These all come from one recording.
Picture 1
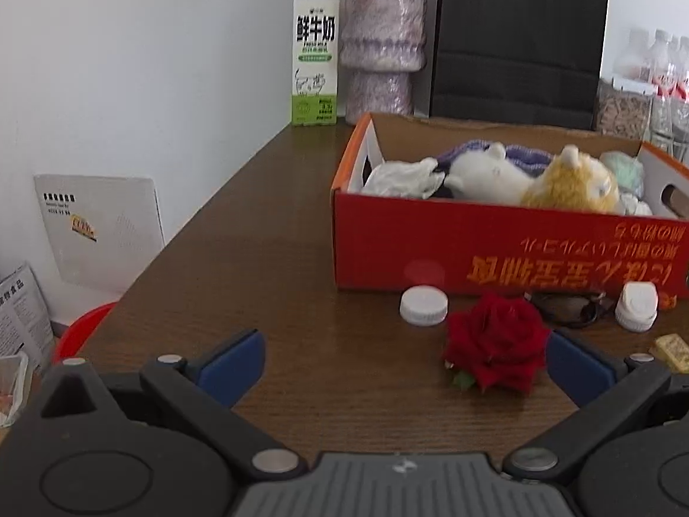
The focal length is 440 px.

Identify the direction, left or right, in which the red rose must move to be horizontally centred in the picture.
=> left
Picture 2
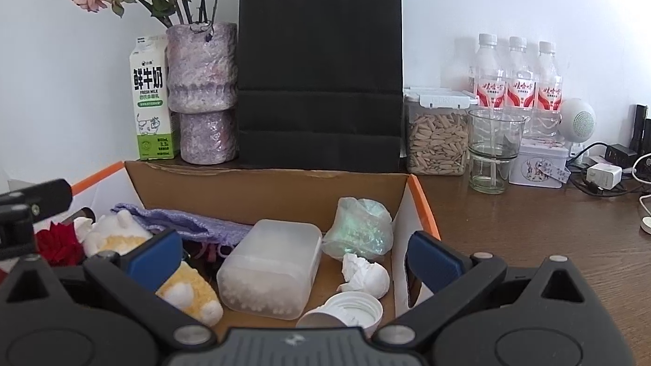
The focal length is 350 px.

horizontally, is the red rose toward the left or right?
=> left
